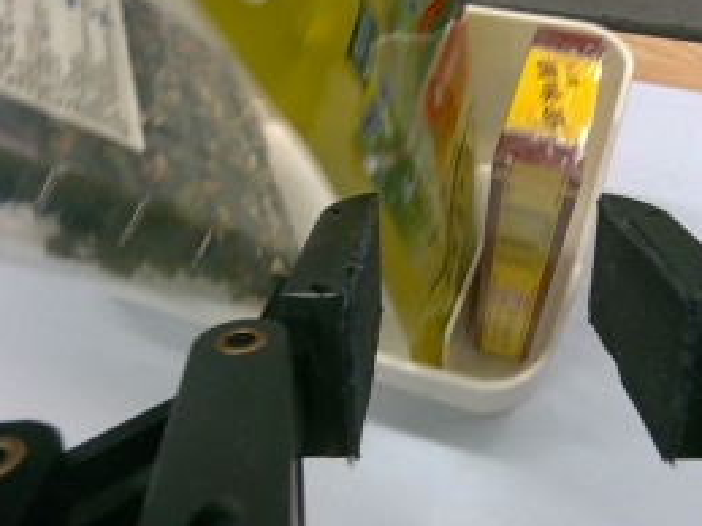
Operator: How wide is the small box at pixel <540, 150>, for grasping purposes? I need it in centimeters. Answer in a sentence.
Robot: It's about 2.3cm across.
